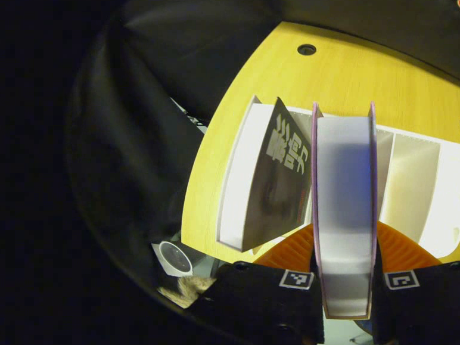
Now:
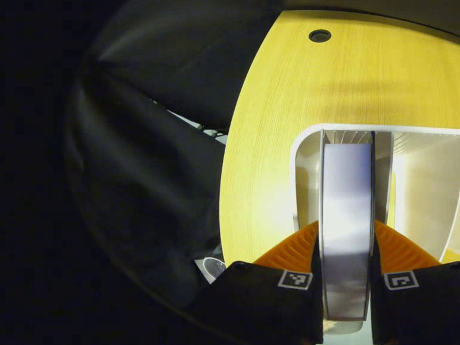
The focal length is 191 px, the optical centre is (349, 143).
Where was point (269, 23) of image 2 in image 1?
[267, 31]
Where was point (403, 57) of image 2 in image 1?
[372, 77]
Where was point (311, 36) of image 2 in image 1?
[300, 48]
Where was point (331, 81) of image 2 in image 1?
[306, 88]
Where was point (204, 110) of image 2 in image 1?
[193, 98]
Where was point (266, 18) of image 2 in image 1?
[265, 26]
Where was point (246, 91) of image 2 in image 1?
[235, 86]
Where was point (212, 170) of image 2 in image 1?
[186, 156]
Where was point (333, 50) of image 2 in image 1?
[315, 63]
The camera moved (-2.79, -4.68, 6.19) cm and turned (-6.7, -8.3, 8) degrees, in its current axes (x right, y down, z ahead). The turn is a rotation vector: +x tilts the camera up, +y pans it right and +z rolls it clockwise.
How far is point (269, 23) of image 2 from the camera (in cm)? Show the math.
Same point in image 1: (267, 31)
Lens distortion: too large to triangulate
Depth ≈ 43.3 cm
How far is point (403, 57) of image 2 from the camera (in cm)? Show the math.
Same point in image 1: (372, 77)
Lens distortion: too large to triangulate
Depth ≈ 41.3 cm
